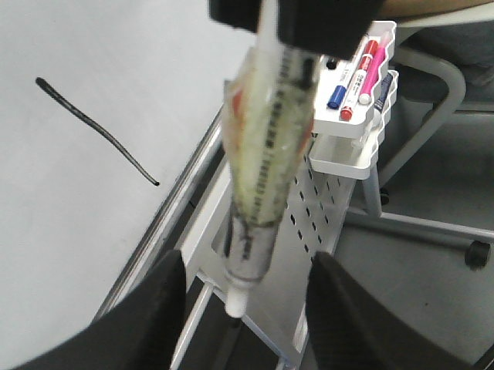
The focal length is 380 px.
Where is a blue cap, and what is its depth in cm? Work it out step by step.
Location: (335, 102)
Edge pixels: (332, 108), (342, 86)
Size in pixels = sqrt((342 - 332)^2 + (108 - 86)^2) = 24 px
Real size ≈ 3.3 cm
Depth = focal length * real size / size in pixels = 380 * 3.3 / 24 = 52.2 cm
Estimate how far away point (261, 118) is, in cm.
8.6
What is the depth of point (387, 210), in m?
1.132
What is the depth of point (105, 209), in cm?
23.0
